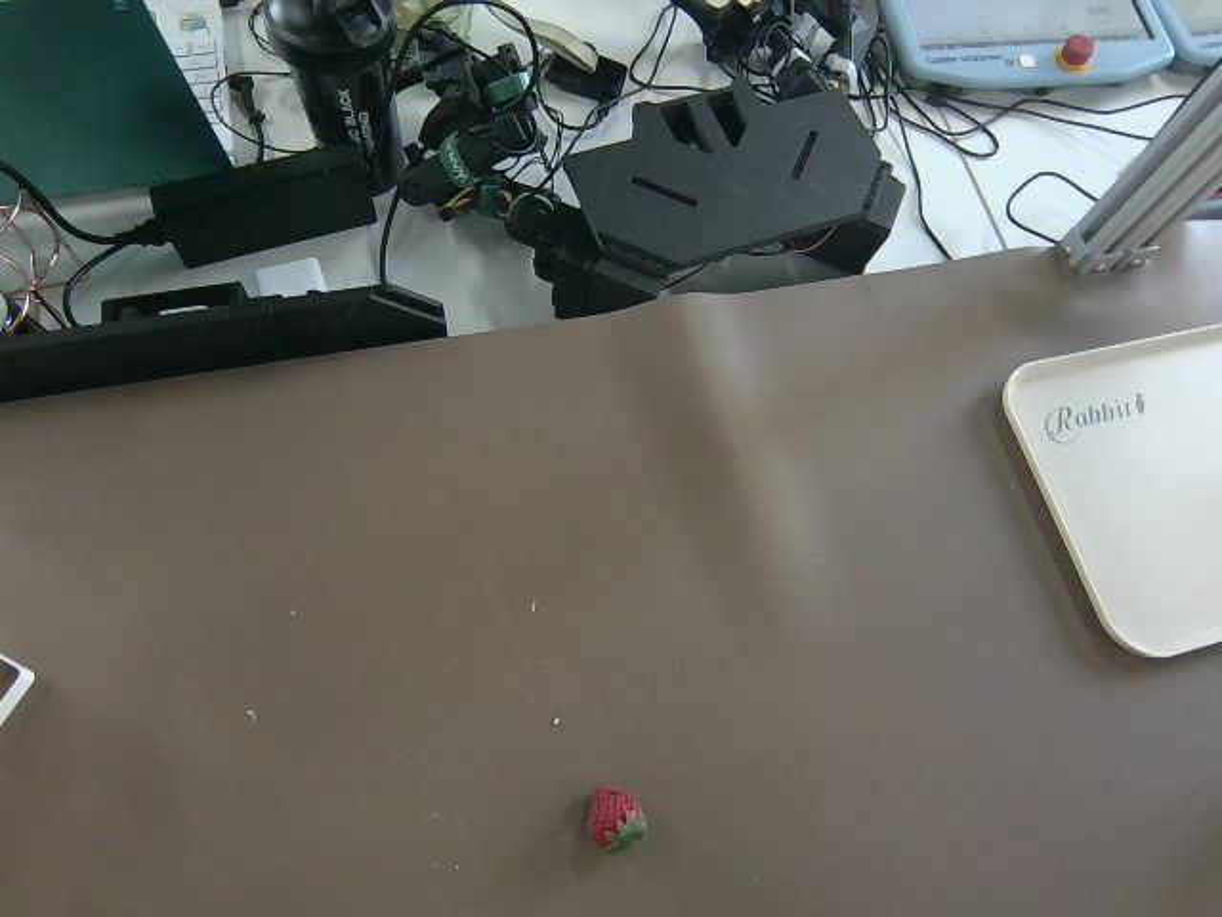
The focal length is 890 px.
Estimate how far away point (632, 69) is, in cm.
88.7
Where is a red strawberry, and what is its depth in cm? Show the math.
Location: (617, 822)
Opposite edges: (590, 796), (635, 841)
Apparent size = √((635 − 590)² + (841 − 796)²) = 64 px
Physical size ≈ 3.6 cm
Distance from the camera = focal length × physical size ÷ apparent size = 890 × 3.6 ÷ 64 = 50.1 cm
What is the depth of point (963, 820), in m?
0.534
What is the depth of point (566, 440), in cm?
60.7
